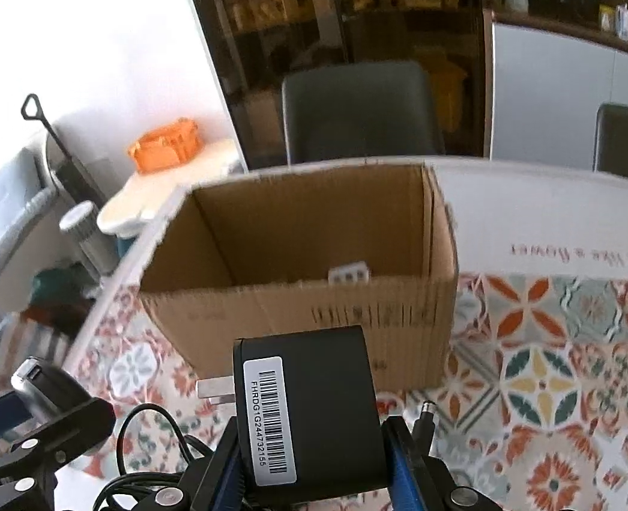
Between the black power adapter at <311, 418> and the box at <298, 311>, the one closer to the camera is the black power adapter.
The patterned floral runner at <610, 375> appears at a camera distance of 274mm.
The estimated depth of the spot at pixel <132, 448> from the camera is 315mm.
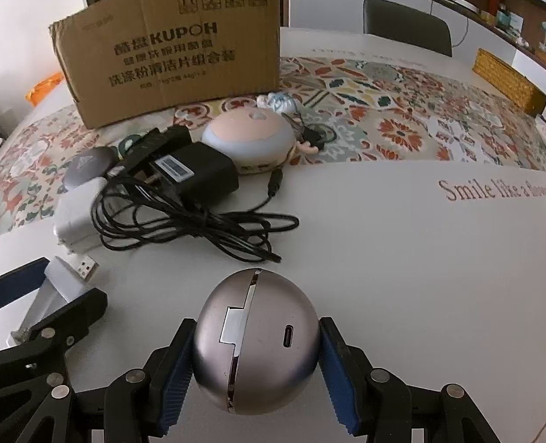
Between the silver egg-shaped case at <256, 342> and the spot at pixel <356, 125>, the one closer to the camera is the silver egg-shaped case at <256, 342>.
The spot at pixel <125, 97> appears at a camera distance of 237mm.
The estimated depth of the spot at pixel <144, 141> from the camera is 194mm.
